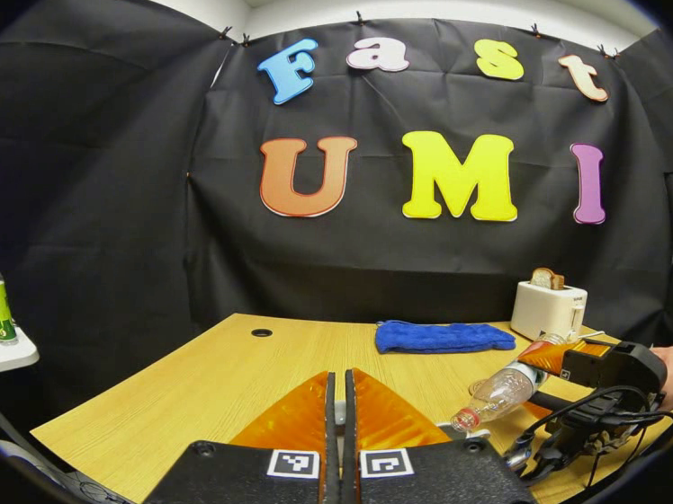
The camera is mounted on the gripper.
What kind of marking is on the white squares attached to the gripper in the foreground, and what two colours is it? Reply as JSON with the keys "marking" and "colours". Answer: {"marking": "square fiducial-style pattern", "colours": ["black", "white"]}
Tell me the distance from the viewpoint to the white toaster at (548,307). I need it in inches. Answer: I'd say 20.8 inches.
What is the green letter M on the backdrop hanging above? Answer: The M is yellow, not green; it hangs on black fabric.
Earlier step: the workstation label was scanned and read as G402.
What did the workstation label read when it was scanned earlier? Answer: The workstation label read G402.
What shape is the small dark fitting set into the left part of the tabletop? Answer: Round
